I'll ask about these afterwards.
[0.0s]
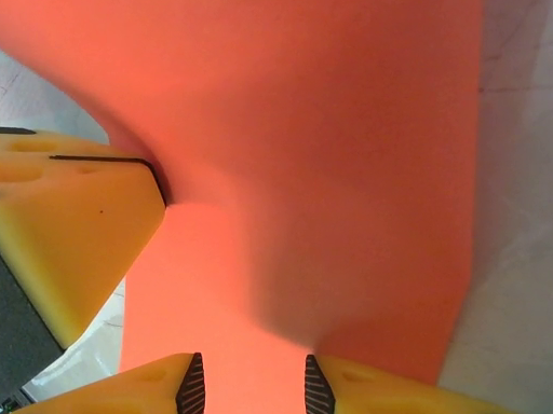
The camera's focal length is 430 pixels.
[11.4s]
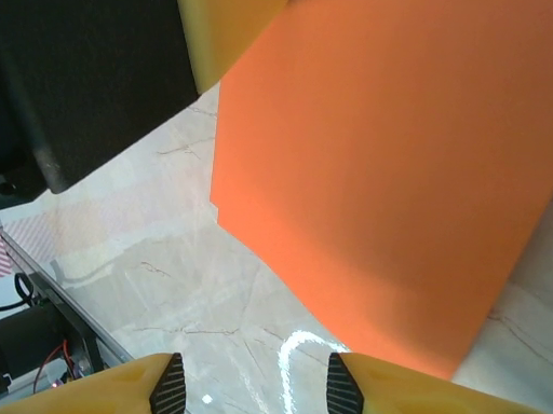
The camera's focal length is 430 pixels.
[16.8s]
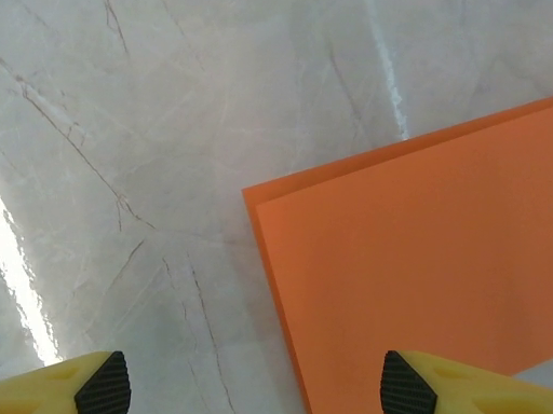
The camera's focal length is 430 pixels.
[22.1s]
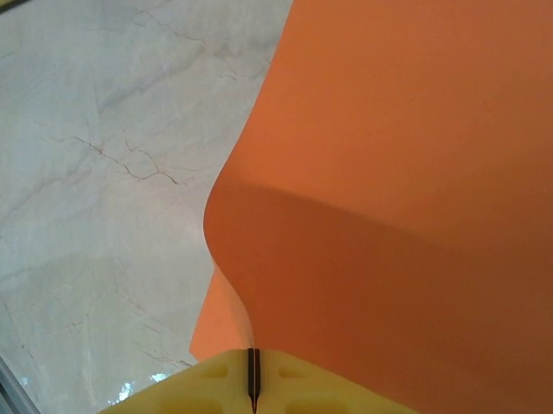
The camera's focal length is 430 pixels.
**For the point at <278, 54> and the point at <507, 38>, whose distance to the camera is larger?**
the point at <278, 54>

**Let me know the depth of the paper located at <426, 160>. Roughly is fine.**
0.10 m

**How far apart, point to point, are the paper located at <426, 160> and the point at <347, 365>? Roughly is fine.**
0.06 m

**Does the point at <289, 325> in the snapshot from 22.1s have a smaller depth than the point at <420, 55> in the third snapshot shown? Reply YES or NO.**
YES

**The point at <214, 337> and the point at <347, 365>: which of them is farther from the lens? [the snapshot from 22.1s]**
the point at <214, 337>

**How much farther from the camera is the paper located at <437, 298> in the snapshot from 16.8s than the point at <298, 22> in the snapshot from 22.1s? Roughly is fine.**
0.03 m

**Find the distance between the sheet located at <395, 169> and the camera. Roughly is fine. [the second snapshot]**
0.10 m

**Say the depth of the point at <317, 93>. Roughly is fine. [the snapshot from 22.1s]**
0.12 m

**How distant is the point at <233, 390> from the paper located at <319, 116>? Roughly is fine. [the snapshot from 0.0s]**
0.09 m

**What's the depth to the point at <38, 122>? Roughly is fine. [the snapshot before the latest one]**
0.12 m

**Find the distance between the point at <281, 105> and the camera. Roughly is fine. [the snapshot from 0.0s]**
0.07 m

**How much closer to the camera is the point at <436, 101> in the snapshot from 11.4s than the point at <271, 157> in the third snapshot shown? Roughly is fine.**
0.05 m

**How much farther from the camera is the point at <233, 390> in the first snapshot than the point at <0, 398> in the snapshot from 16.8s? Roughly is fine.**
0.05 m

